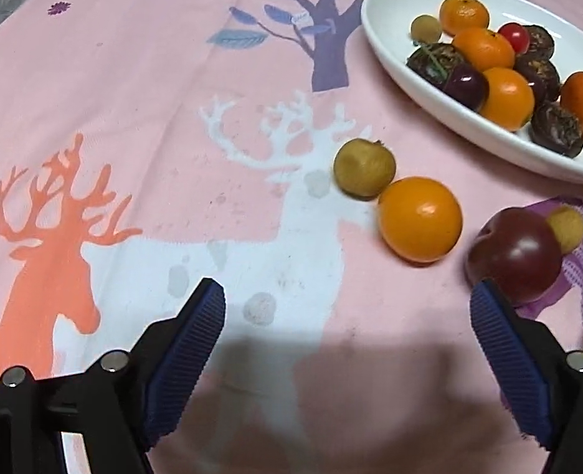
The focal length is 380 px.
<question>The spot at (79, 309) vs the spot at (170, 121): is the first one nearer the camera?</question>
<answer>yep</answer>
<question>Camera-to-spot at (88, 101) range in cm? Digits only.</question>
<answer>20.5</answer>
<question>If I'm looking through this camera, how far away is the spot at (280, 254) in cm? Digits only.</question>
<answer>16.4</answer>
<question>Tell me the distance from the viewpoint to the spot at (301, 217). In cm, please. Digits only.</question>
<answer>17.4</answer>
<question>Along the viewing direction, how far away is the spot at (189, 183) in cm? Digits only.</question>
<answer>18.0</answer>
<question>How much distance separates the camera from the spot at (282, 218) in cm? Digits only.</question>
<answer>17.4</answer>
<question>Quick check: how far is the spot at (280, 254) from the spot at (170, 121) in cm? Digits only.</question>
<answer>10.1</answer>
